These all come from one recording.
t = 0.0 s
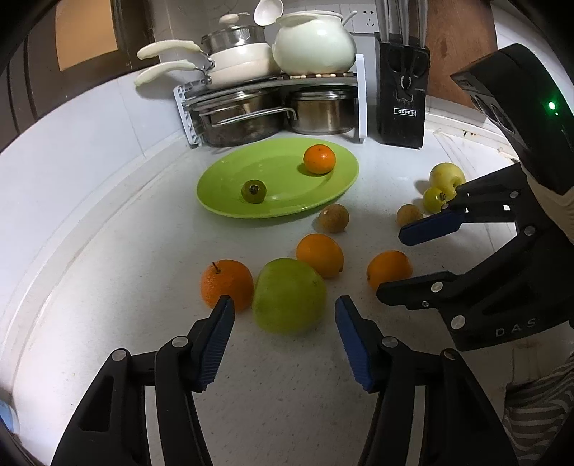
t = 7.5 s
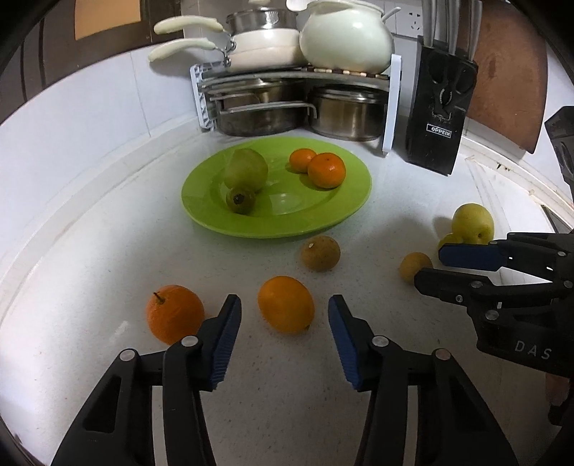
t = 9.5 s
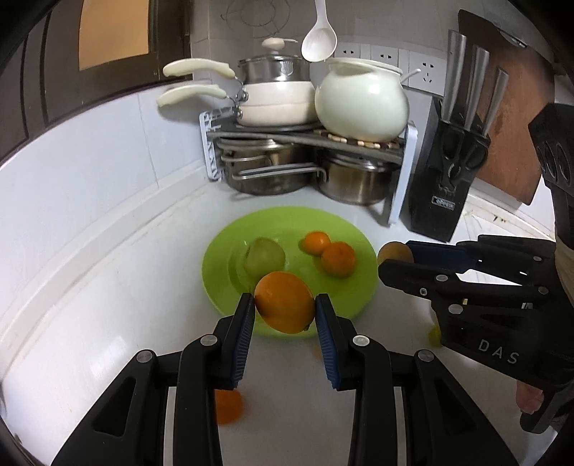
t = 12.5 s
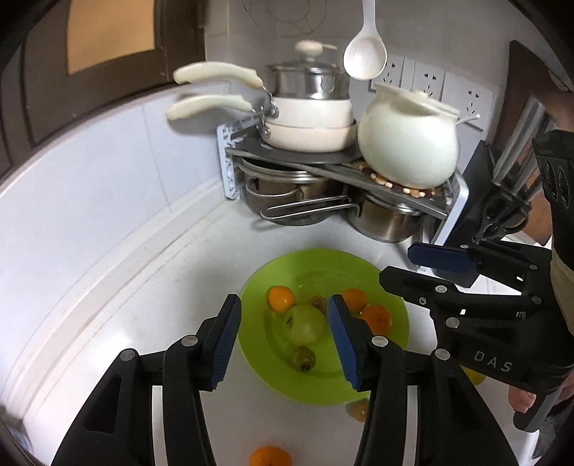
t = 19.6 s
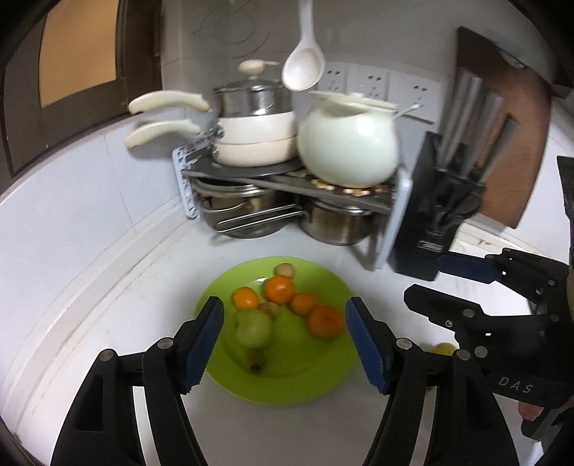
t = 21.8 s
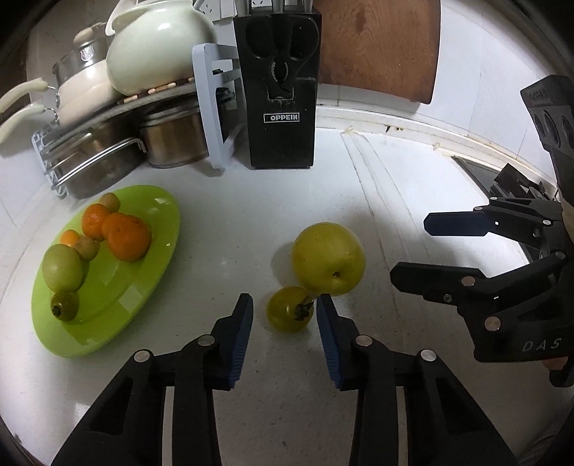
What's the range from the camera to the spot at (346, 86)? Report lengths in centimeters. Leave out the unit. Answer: 31.1
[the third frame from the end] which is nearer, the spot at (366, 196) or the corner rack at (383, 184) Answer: corner rack at (383, 184)
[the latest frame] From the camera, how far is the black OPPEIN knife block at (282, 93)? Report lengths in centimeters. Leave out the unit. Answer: 21.0
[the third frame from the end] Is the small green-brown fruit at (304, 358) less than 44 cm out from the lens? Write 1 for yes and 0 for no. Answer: 1
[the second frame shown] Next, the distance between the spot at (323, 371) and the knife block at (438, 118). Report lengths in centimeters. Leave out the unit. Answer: 35.6
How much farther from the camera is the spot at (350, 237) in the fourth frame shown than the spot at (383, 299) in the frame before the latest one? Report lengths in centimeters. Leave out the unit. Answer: 7.4
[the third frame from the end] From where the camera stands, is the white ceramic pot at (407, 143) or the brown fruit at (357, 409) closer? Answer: brown fruit
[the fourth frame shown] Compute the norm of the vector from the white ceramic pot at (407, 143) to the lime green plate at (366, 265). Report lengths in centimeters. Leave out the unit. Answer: 18.2
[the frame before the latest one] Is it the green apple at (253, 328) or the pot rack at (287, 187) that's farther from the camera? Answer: pot rack
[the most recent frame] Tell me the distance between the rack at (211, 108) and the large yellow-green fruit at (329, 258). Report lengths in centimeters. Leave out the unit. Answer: 19.6
